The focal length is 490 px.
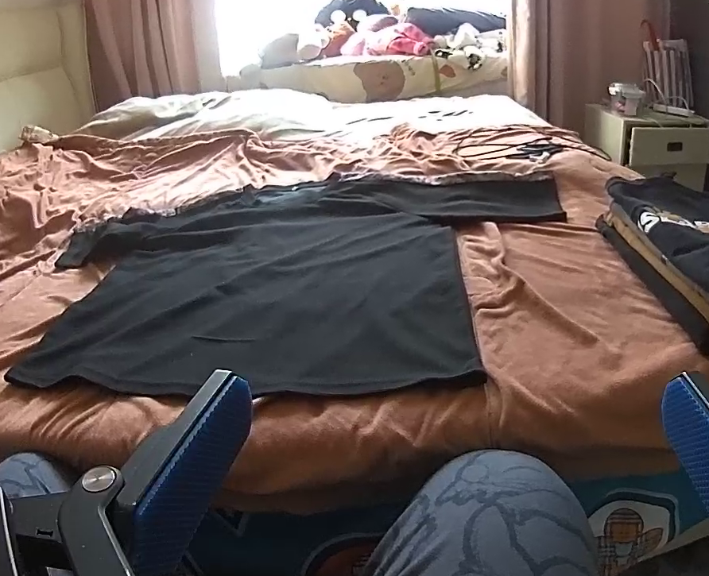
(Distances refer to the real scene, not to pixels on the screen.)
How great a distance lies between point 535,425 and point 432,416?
91 mm

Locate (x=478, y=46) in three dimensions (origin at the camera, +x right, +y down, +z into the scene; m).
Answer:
(0.510, -1.052, 1.943)

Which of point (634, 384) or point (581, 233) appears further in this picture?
point (581, 233)

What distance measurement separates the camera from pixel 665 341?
45.0cm

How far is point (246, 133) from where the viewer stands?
1368 mm

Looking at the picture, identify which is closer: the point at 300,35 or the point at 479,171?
the point at 479,171

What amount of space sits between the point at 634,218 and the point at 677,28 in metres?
1.816

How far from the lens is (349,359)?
0.505 meters

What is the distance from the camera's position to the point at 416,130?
127.9 centimetres

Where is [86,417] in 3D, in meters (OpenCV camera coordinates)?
(-0.285, 0.137, 0.455)

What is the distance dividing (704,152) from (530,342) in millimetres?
1633

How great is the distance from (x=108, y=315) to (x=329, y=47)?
191.8cm

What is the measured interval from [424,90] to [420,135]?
847 mm

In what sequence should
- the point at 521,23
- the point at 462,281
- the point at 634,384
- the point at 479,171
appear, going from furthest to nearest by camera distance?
the point at 521,23 > the point at 479,171 > the point at 462,281 > the point at 634,384

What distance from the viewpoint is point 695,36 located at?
152.6cm

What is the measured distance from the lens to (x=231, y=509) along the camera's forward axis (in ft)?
1.570

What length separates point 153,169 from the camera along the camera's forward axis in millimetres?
1290

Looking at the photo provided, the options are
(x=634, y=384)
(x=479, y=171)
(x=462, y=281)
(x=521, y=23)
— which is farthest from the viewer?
(x=521, y=23)

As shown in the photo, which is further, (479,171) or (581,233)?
(479,171)

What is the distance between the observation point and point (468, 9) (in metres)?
2.022

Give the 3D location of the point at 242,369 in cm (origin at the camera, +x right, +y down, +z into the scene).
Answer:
(-12.0, 8.5, 51.2)

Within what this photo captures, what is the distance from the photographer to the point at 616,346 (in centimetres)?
46.1

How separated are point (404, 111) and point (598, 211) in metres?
1.070
